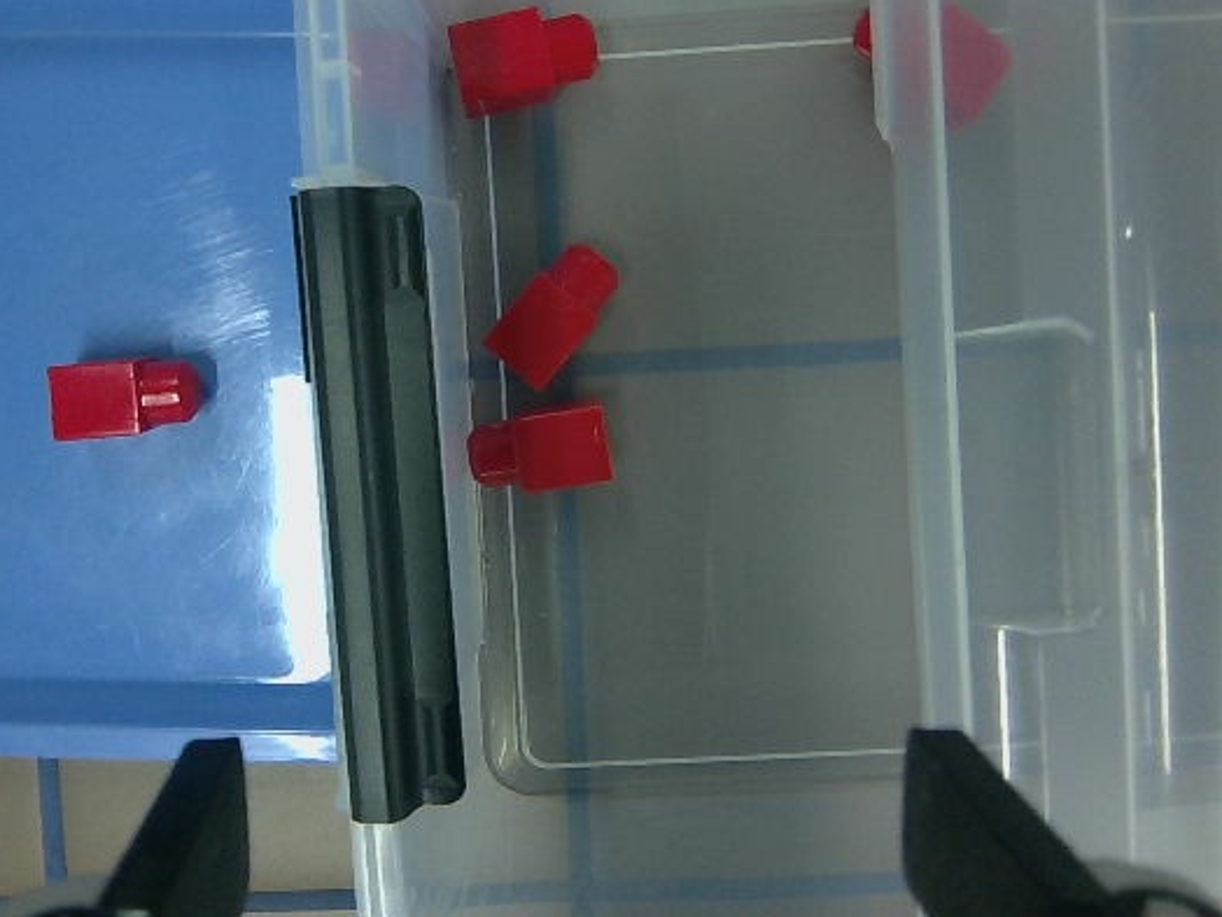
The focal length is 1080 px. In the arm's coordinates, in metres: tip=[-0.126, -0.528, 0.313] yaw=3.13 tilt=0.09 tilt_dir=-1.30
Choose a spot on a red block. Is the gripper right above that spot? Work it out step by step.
Red block: pixel (553, 446)
Spot straight below the gripper: (539, 498)
Offset right in the picture ≈ 0.006 m
Offset up in the picture ≈ 0.020 m
Picture right, in the arm's axes = (cos(yaw), sin(yaw)) = (cos(3.13), sin(3.13)) = (-1.000, 0.012)
Picture up, in the arm's axes = (-sin(yaw), cos(yaw)) = (-0.012, -1.000)
Move = offset right × picture right + offset up × picture up = 0.006 × (-1.000, 0.012) + 0.020 × (-0.012, -1.000) = (-0.006, -0.020) m
Goal = tip + move = (-0.126, -0.528) + (-0.006, -0.020) = (-0.132, -0.548) m
Distance to move = √((-0.006)² + (-0.020)²) = 0.021 m
Lined up (within 0.02 m)? 0.021 ≥ 0.02, so no
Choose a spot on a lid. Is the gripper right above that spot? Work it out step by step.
Lid: pixel (45, 148)
Spot straight below the gripper: (539, 498)
Offset right in the picture ≈ -0.211 m
Offset up in the picture ≈ 0.149 m
Picture right, in the arm's axes = (cos(yaw), sin(yaw)) = (cos(3.13), sin(3.13)) = (-1.000, 0.012)
Picture up, in the arm's axes = (-sin(yaw), cos(yaw)) = (-0.012, -1.000)
Move = offset right × picture right + offset up × picture up = -0.211 × (-1.000, 0.012) + 0.149 × (-0.012, -1.000) = (0.209, -0.152) m
Goal = tip + move = (-0.126, -0.528) + (0.209, -0.152) = (0.083, -0.680) m
Distance to move = √(0.209² + (-0.152)²) = 0.258 m
Lined up (within 0.02 m)? 0.258 ≥ 0.02, so no
